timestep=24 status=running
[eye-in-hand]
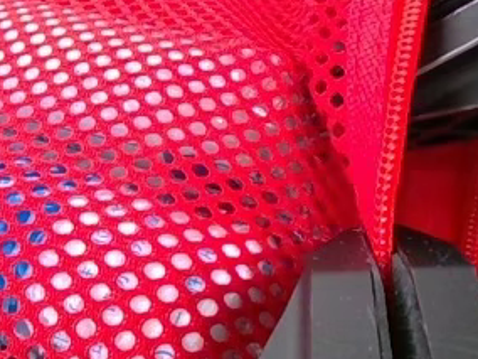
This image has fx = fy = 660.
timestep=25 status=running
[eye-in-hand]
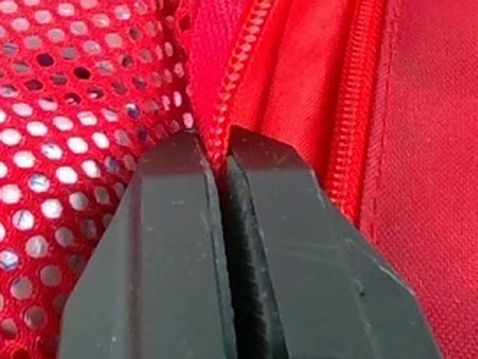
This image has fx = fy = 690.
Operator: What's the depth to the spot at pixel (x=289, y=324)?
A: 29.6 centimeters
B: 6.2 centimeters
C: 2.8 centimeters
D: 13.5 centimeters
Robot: B
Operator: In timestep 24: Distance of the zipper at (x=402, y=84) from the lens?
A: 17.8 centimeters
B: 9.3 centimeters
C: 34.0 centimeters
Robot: B
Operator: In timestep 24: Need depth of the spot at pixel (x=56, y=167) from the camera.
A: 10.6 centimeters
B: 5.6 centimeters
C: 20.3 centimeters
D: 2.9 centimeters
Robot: A
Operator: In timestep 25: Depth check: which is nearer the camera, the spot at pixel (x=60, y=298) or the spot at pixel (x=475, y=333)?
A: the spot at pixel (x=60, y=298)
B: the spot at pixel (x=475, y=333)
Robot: A
